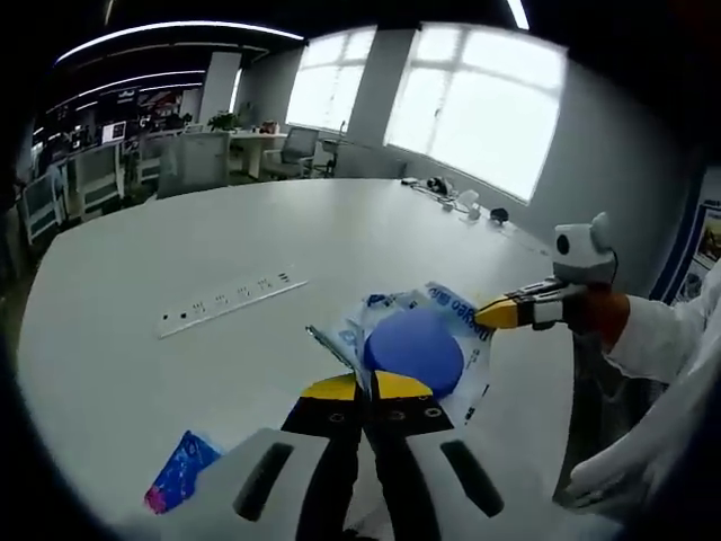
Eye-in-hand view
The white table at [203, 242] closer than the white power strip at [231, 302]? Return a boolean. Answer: False
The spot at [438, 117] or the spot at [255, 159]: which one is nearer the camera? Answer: The spot at [438, 117] is nearer the lens.
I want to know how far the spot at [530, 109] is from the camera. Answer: Close to 55.7 inches.
